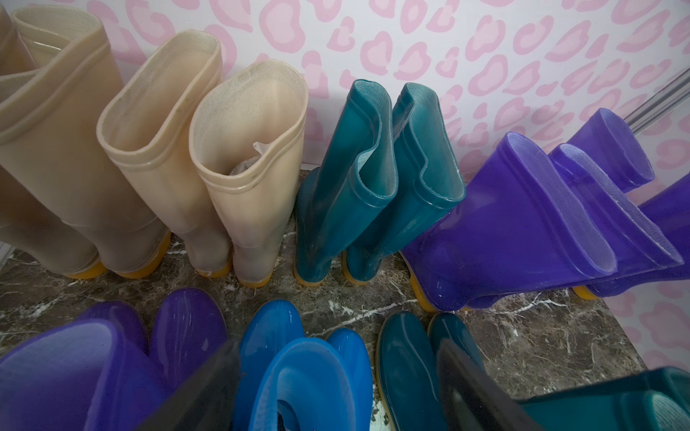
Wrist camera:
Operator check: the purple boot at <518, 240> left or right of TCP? right
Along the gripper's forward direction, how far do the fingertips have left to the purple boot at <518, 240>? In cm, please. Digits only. 16
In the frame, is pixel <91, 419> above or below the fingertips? below
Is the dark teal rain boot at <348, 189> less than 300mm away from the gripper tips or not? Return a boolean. true
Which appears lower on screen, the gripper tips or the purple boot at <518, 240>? the gripper tips
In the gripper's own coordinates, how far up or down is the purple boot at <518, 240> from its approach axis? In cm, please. 6 down
